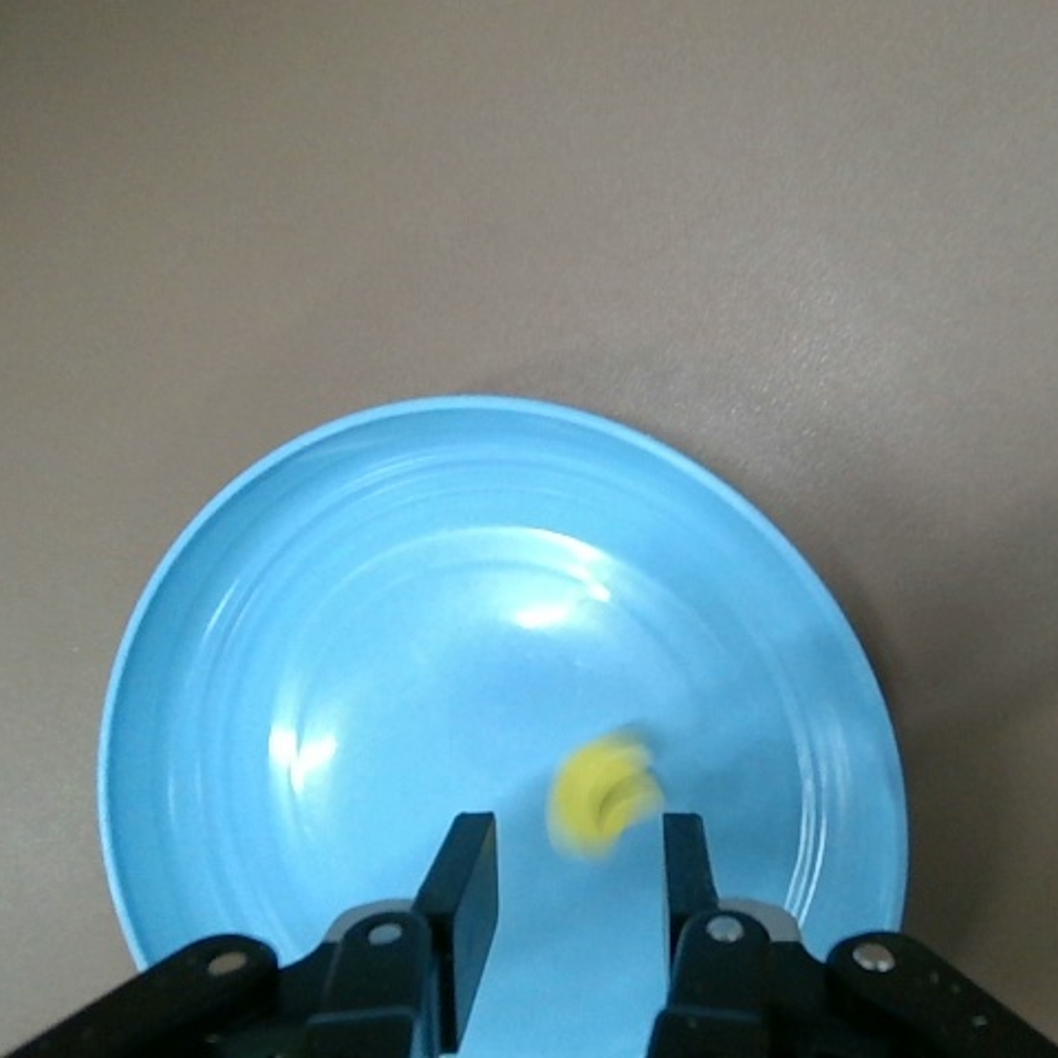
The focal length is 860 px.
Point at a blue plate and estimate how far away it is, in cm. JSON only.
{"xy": [448, 589], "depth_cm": 21.6}
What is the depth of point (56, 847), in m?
0.249
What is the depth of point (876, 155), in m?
0.199
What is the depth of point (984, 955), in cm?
20.2
